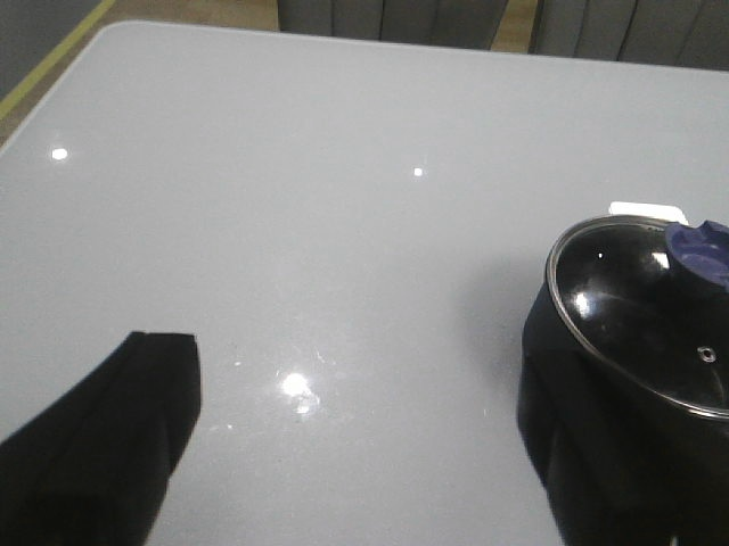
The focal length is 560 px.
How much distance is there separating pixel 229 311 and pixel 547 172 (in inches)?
14.90

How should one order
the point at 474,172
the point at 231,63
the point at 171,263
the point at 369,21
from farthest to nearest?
the point at 369,21, the point at 231,63, the point at 474,172, the point at 171,263

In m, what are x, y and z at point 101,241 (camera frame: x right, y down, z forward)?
(-0.232, -0.005, 0.495)

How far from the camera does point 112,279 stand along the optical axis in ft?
1.533

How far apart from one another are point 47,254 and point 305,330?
0.767 feet

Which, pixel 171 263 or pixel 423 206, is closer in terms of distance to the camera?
pixel 171 263

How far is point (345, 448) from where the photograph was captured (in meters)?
0.383

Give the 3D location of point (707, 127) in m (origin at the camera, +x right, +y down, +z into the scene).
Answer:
(0.434, -0.152, 0.714)

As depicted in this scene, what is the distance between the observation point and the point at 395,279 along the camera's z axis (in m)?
0.493

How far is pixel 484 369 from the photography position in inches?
17.13

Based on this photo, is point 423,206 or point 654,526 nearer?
point 654,526

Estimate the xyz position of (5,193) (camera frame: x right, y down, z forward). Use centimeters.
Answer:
(-33.7, -5.0, 52.8)

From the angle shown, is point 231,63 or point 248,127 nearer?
point 248,127

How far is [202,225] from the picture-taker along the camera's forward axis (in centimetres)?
51.9

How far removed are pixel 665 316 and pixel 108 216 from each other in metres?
0.461

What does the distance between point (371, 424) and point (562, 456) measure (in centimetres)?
32.5

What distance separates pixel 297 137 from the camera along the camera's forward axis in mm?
628

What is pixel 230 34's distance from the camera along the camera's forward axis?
2.588ft

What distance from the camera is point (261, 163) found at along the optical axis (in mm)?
591

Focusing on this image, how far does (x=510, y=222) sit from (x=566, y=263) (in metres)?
0.161

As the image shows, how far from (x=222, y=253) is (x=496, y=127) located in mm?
367

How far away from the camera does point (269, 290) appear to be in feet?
1.551

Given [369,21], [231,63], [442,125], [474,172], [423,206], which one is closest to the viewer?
[423,206]
